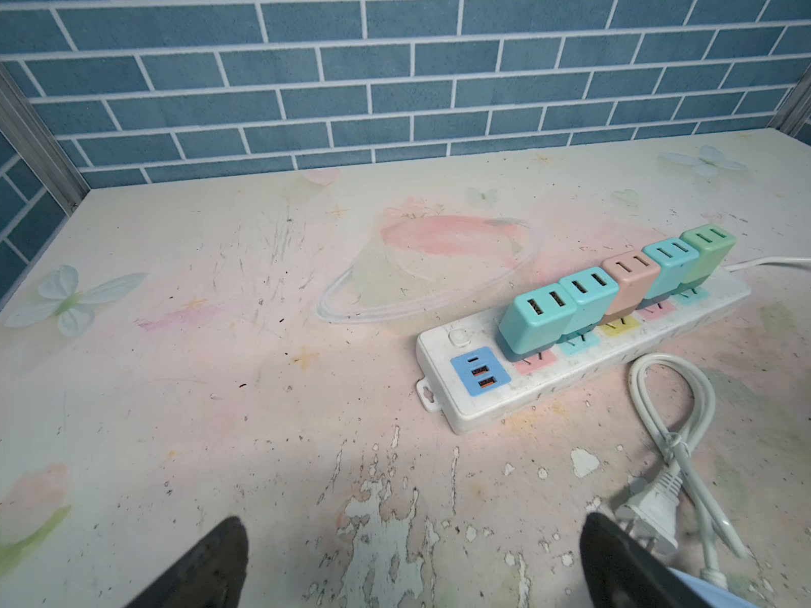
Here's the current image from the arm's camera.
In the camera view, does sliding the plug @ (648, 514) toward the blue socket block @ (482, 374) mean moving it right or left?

left

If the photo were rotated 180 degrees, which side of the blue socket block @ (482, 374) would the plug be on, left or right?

left

